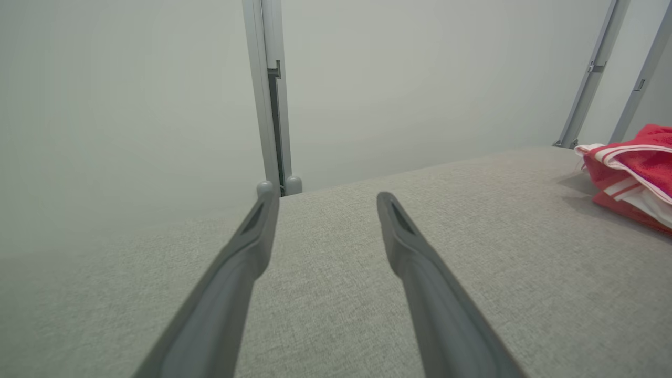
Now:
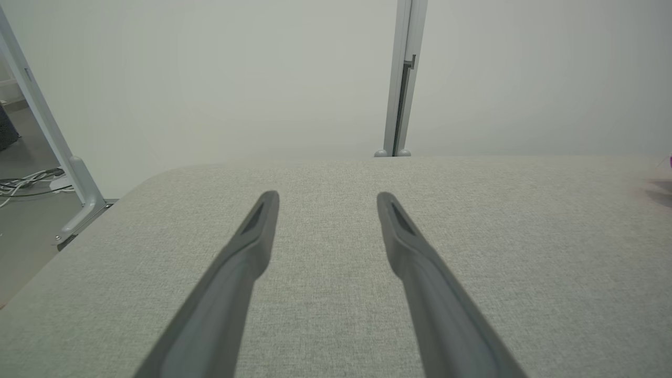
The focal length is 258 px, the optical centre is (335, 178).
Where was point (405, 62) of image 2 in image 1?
[269, 70]
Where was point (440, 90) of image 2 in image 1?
[318, 100]
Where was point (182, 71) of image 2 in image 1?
out of view
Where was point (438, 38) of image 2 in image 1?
[303, 39]
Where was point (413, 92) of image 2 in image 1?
[288, 106]
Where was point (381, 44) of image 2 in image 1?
[231, 49]
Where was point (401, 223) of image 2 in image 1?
on the gripper
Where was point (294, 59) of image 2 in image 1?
[101, 76]
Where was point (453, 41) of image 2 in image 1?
[322, 42]
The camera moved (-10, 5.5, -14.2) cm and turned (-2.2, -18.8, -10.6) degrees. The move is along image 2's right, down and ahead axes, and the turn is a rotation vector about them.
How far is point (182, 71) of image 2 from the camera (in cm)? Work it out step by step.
In image 1: out of view, so can't triangulate
Depth by eye ≈ 68.5 cm
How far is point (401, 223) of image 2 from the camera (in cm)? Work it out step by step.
In image 1: it moves with the camera, so can't triangulate
Depth by eye ≈ 8.9 cm
